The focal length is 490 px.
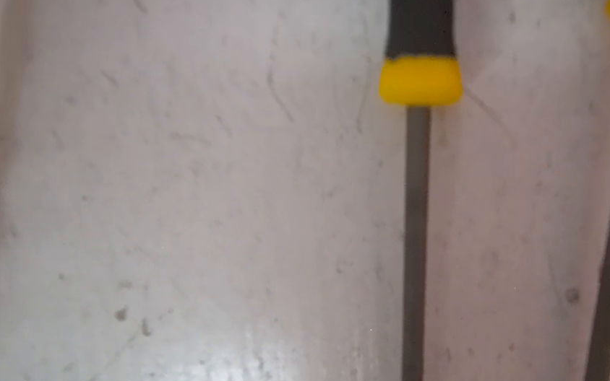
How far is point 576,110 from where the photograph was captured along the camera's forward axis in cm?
7.9

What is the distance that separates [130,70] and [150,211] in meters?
0.022

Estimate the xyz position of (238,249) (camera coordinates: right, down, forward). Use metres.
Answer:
(-0.012, 0.011, 0.095)

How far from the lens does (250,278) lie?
9.5cm

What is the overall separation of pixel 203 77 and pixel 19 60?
0.031 meters

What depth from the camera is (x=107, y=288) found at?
0.102 meters

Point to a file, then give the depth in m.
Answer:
[413, 303], 0.086 m

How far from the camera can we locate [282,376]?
0.313 ft

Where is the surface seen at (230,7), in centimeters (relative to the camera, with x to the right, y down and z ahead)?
(-1.1, -2.7, 9.1)

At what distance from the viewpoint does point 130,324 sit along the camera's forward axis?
10.1 cm

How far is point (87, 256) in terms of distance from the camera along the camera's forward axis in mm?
102

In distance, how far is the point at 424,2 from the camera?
0.071 meters

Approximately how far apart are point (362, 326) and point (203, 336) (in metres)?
0.031

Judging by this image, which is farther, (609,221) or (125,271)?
(125,271)

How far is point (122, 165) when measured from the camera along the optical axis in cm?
9.8

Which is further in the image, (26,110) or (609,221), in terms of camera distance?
(26,110)

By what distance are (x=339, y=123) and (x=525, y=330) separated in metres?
0.049
